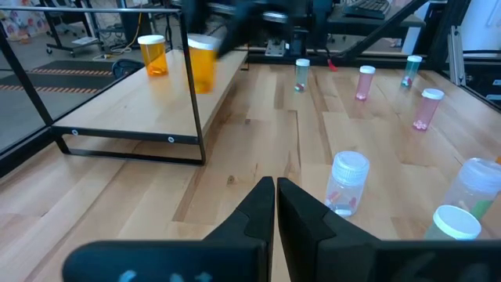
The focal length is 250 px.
Suppose someone pokes the white cap located at (455, 220) so it slides left in the picture; does it go away from the centre or toward the centre of the frame?
Toward the centre
Would the white cap located at (455, 220) be in the half of this photo touching the neighbouring image if the neighbour went on the right?
Yes
In the camera's view, shifting the gripper which way, right or left, would widen the sideways gap to the pink bottle located at (432, 94)?
Left
To set a sponge in the same half of the image as the pink bottle located at (432, 94), should the robot put it in the right or left half?
Right
